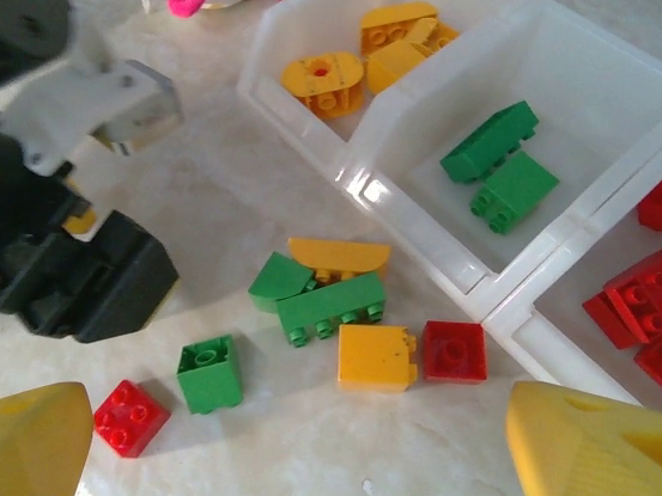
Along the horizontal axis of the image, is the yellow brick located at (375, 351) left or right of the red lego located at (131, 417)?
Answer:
Right.
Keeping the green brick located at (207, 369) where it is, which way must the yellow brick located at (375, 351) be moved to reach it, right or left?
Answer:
Left.
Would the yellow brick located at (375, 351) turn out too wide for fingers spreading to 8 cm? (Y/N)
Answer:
N.
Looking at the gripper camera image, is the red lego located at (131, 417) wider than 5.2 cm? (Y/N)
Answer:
N.
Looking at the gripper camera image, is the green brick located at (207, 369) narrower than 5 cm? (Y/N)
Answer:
Y.
